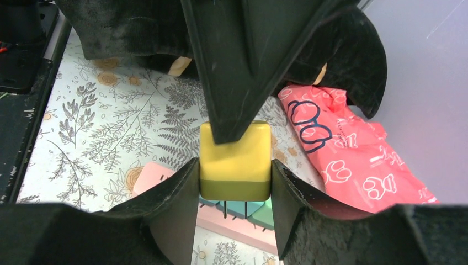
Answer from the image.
1. Report the depth value at the pink power strip near [236, 228]. Use metres. Use a full sentence.
The camera sees the pink power strip near [236, 228] at a depth of 0.280 m.
2. Tell me the gap between the fingertips and the yellow plug cube near [234, 162]. Use metres. Use a full sentence.
The yellow plug cube near [234, 162] lies roughly 0.020 m from the fingertips.
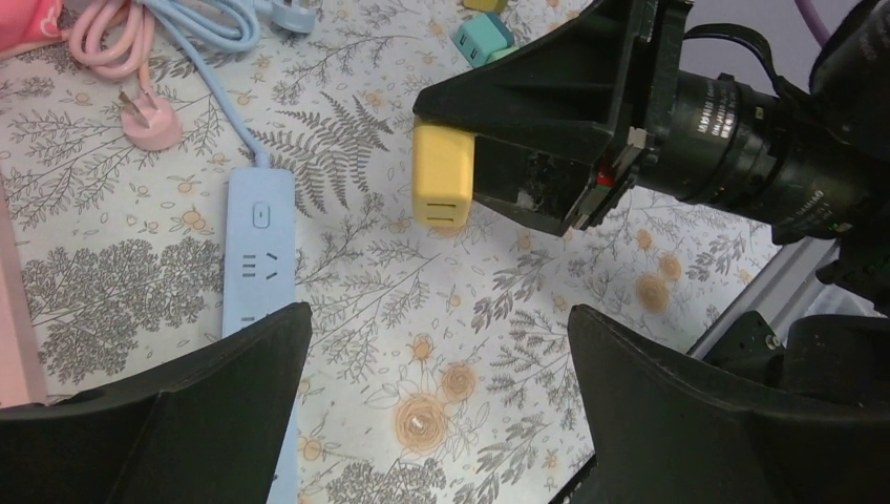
3. Report the depth value at the yellow plug near [443, 144]. Use metres. Use a full sentence.
The camera sees the yellow plug near [443, 144] at a depth of 0.191 m.
4. Tell me the gap between the fingertips and the pale blue power strip near [260, 223]. Use metres. Use a full sentence.
The pale blue power strip near [260, 223] lies roughly 0.207 m from the fingertips.
